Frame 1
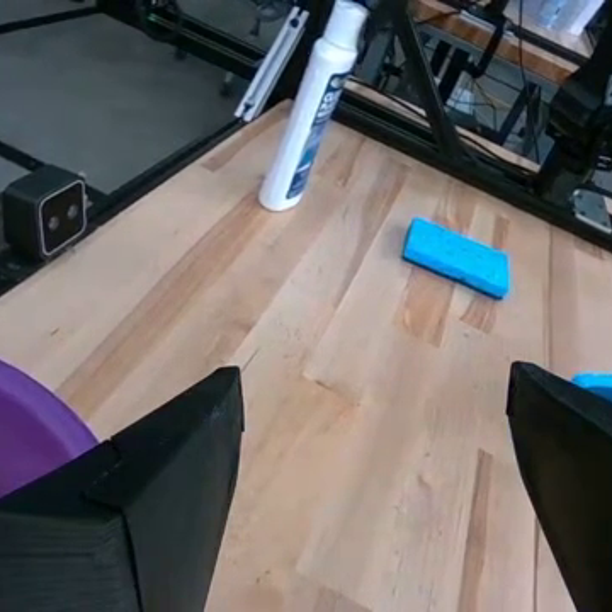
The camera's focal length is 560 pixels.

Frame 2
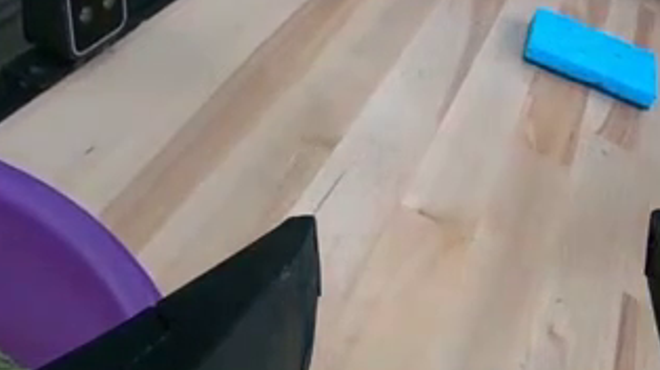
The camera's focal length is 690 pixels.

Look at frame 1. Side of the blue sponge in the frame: right.
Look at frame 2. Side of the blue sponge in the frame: right.
